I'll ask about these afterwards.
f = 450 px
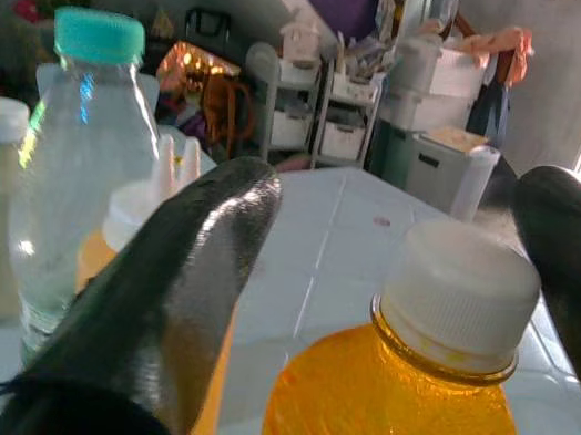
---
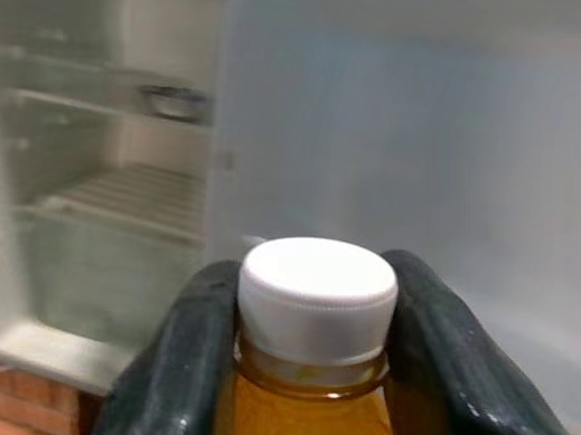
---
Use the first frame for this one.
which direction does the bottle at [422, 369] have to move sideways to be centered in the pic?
Left.

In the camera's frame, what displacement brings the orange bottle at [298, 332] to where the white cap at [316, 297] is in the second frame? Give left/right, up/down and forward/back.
Right: 0.3 cm, then up: 0.6 cm, then back: 0.2 cm.

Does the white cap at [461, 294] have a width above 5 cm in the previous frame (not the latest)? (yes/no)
No.

